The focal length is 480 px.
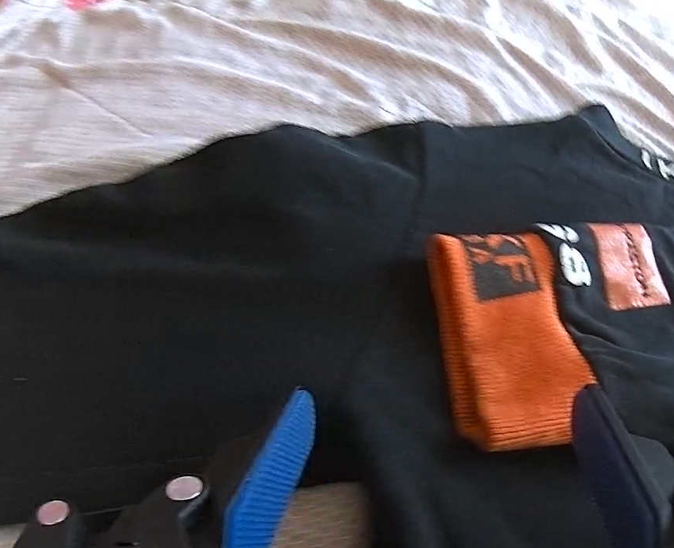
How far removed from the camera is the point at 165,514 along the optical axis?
71 millimetres

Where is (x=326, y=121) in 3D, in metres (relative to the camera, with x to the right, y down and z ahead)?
(-0.007, -0.079, 0.242)

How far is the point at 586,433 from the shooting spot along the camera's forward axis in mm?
89

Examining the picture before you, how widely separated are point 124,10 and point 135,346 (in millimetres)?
271

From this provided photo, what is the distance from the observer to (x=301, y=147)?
7.93 inches

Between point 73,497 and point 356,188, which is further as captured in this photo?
point 356,188

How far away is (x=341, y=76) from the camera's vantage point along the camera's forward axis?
0.266 meters

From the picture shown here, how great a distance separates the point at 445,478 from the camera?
0.451 ft

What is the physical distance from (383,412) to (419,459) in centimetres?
1.8

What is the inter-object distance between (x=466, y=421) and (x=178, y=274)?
0.384 ft

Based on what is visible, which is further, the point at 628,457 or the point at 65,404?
the point at 65,404

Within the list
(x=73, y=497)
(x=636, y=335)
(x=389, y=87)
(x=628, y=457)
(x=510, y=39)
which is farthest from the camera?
(x=510, y=39)

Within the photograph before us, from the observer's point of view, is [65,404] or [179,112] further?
[179,112]

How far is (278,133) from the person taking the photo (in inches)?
7.98

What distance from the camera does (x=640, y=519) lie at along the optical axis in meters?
0.058

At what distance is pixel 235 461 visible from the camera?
87 millimetres

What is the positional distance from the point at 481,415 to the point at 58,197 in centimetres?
19.7

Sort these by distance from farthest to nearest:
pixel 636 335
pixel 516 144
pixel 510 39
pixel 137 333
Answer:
1. pixel 510 39
2. pixel 516 144
3. pixel 636 335
4. pixel 137 333

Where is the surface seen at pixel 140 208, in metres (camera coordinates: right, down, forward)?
(-0.082, -0.027, 0.187)

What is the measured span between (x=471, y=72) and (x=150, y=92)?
0.196 metres

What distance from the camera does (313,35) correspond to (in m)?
0.285

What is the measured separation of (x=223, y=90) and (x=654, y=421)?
0.265 m

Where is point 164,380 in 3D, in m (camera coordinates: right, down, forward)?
(-0.059, 0.035, 0.152)
